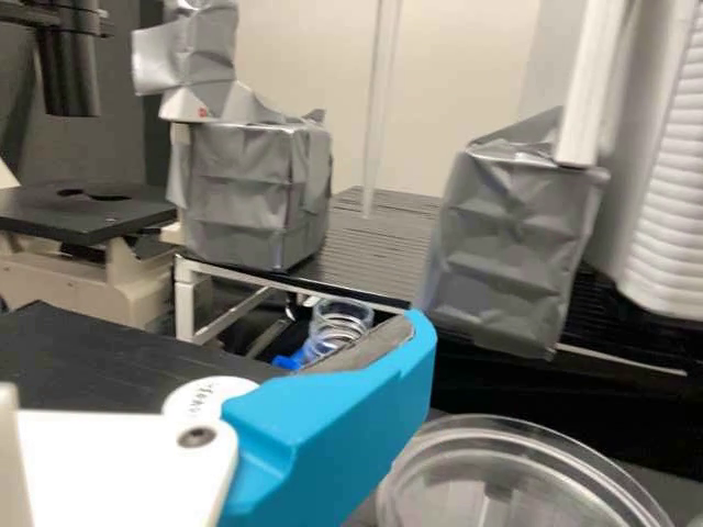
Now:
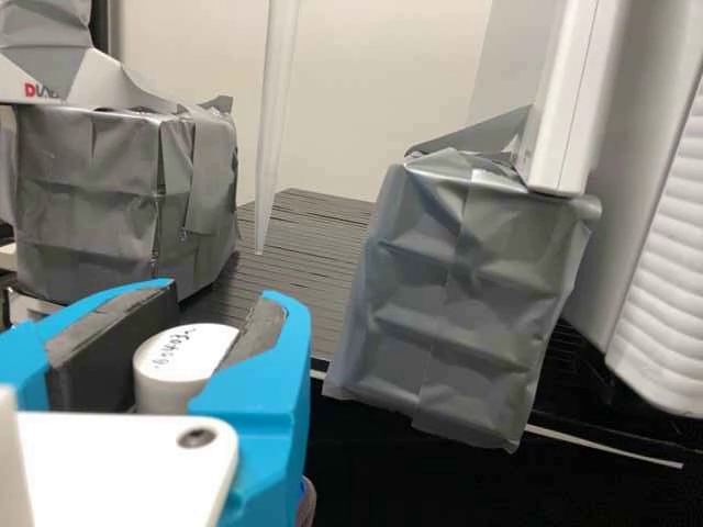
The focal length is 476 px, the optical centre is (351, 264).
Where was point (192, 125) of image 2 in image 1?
[307, 133]
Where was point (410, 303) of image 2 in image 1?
[473, 249]
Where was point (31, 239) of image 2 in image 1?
[198, 218]
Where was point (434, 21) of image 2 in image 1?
[483, 32]
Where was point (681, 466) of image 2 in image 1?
[685, 373]
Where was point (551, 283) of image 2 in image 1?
[575, 230]
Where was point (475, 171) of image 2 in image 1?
[518, 154]
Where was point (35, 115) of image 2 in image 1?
[203, 130]
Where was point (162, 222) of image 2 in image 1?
[290, 202]
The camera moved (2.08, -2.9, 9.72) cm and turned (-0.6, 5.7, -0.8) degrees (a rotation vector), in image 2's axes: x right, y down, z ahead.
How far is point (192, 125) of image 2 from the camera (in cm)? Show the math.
Same point in image 1: (307, 133)
Lens distortion: small
Corrected for the turn = (307, 133) rotated by (0.6, -5.7, 0.8) degrees = (260, 125)
Parallax in x = 260 - 192 = 68 px
Pixels from centre = 260 - 351 = -91 px
Depth = (focal length * move right - pixels from centre * move ahead) / parallax = (476 * 2.08 - (-91) * 9.72) / 68 = (990.08 - (-884.52)) / 68 = 1874.6 / 68 = 27.6 cm
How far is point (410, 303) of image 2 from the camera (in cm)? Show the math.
Same point in image 1: (473, 249)
Lens distortion: small
Corrected for the turn = (473, 249) rotated by (0.6, -5.7, 0.8) degrees = (424, 246)
Parallax in y = 246 - 303 = -57 px
Pixels from centre = 246 - 264 = -18 px
Depth = (focal length * move down - pixels from centre * move ahead) / parallax = (476 * (-2.9) - (-18) * 9.72) / (-57) = (-1380.4 - (-174.96)) / (-57) = -1205.44 / (-57) = 21.1 cm
